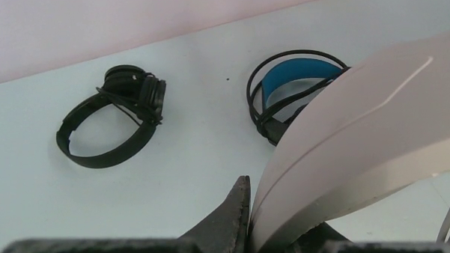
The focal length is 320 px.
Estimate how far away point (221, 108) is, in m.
0.532
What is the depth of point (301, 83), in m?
0.552
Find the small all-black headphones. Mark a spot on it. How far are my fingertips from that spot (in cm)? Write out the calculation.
Where the fingertips would meet: pixel (265, 183), depth ≈ 14.9 cm
Small all-black headphones: pixel (132, 90), depth ≈ 48.4 cm
Ahead = object depth - fingertip depth = 48.4 - 14.9 = 33.5 cm
Right of the fingertips ≈ -20.6 cm
Down from the fingertips ≈ -10.1 cm
Straight-line distance = √(ahead² + right² + down²) = √(33.5² + (-20.6)² + (-10.1)²) = 40.6 cm
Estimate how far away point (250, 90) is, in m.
0.545
